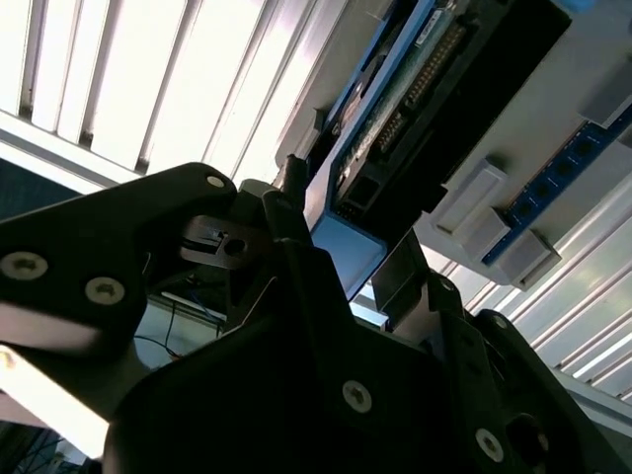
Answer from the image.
### Is pixel <106, 16> out past 40 cm from the camera? Reply YES or NO.
NO

### Is the disk at pixel <414, 78> out past 5 cm from the camera? Reply YES or NO.
YES

### Is pixel <487, 170> out past 60 cm from the camera? Reply YES or NO.
NO

